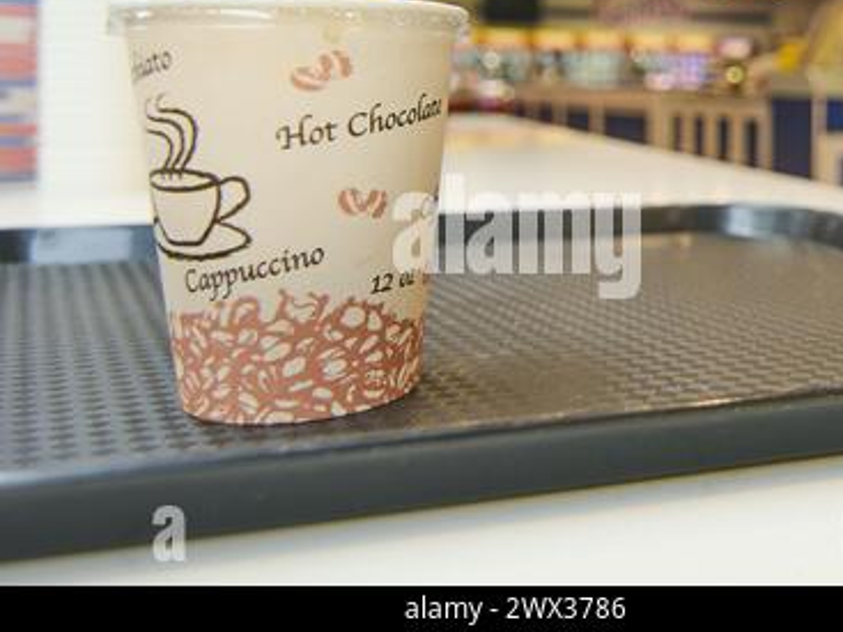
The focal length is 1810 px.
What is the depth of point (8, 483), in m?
0.41
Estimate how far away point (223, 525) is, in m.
0.42
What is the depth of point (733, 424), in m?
0.46
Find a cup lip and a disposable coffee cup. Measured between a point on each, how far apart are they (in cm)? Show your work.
Cup lip: pixel (281, 5), depth ~ 45.2 cm
Disposable coffee cup: pixel (290, 194), depth ~ 46.2 cm
Offset in the image plane ~ 4.7 cm
Depth offset = 46.2 - 45.2 = 1.0 cm
Straight-line distance = sqrt(offset in the image plane**2 + depth offset**2) = sqrt(4.7**2 + 1.0**2) = 4.8 cm
